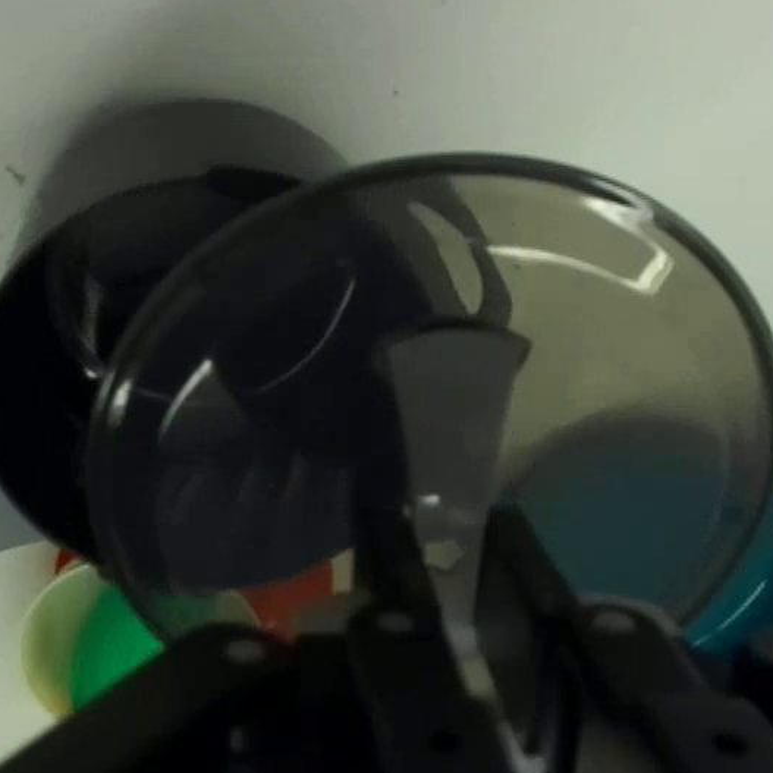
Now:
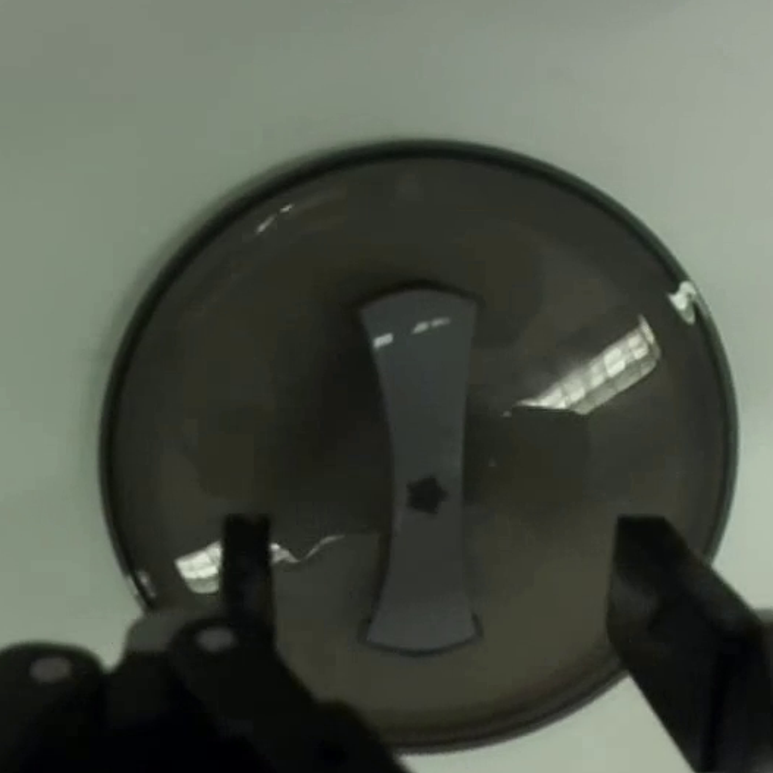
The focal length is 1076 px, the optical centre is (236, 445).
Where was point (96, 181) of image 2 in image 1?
out of view
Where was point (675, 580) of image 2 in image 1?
on the gripper
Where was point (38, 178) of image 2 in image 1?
out of view
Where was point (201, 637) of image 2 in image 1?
on the gripper
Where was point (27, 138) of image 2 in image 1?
out of view
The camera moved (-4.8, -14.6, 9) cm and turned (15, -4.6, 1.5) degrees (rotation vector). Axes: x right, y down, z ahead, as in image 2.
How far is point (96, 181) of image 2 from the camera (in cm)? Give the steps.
Same point in image 1: out of view, so can't triangulate
Depth by eye ≈ 18.4 cm
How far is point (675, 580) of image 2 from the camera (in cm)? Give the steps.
Same point in image 1: it moves with the camera, so can't triangulate
Depth by eye ≈ 14.5 cm
